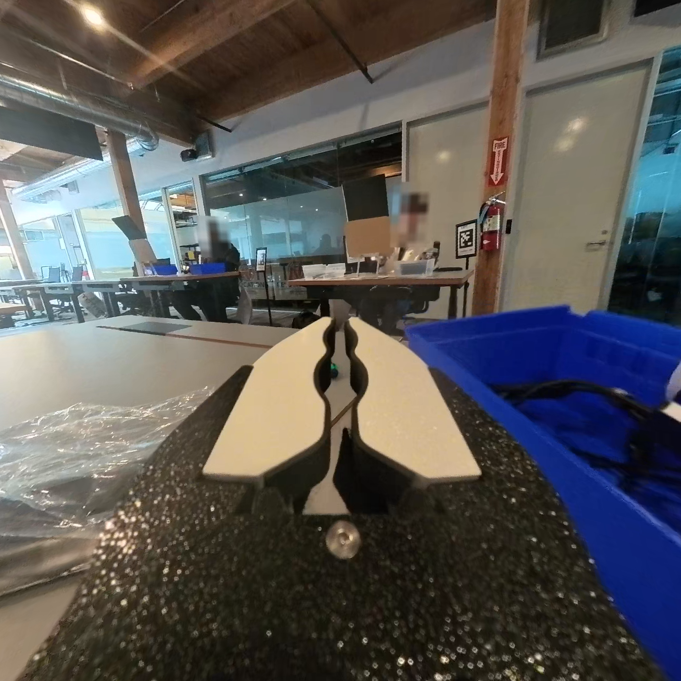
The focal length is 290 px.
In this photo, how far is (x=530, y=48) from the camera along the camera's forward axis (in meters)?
2.73

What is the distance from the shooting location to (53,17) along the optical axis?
2.85 m

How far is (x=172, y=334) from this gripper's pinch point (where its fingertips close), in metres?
0.84

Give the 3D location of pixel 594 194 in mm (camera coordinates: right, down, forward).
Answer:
(2553, -1466, 2870)

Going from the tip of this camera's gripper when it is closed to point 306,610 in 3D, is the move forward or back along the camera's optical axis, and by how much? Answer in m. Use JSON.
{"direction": "back", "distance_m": 0.102}

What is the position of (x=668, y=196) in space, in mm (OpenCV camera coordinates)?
(3094, -1362, 2698)

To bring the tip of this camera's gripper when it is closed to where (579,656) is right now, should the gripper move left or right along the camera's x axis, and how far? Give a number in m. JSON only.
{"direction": "right", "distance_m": 0.031}

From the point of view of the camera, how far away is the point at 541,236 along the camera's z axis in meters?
3.14

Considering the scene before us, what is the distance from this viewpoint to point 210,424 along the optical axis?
2.95 inches

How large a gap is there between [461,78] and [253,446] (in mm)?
4301

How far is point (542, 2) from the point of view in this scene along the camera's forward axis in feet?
8.54

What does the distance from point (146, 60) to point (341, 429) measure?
16.058 ft

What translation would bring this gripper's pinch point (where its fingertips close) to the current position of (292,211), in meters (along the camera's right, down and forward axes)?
(-0.758, -2.021, 4.356)

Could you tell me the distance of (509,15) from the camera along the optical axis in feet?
5.99

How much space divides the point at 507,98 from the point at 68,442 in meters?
2.79

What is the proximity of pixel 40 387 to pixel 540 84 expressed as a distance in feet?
13.71

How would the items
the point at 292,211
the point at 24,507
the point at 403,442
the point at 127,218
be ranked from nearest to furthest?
the point at 403,442, the point at 24,507, the point at 127,218, the point at 292,211

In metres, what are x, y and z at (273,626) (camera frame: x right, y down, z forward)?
(-0.010, 0.040, 0.041)

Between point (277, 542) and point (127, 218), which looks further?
point (127, 218)

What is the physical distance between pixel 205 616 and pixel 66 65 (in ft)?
17.83

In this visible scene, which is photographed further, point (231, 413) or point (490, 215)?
point (490, 215)

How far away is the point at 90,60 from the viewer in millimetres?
3359

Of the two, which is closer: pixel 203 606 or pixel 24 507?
pixel 203 606

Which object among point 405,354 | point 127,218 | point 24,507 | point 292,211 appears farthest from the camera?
point 292,211

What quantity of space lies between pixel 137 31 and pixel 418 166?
3460mm

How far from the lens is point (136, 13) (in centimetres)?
293.5

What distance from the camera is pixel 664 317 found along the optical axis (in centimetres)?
291.0
